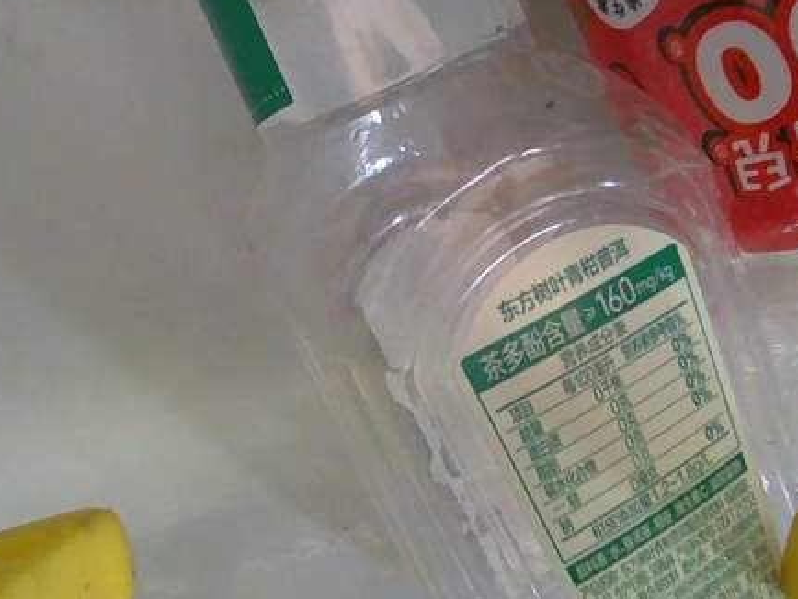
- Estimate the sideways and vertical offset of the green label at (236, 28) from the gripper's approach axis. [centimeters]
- 2.8 cm left, 6.1 cm up
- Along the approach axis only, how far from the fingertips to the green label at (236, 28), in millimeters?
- 26 mm
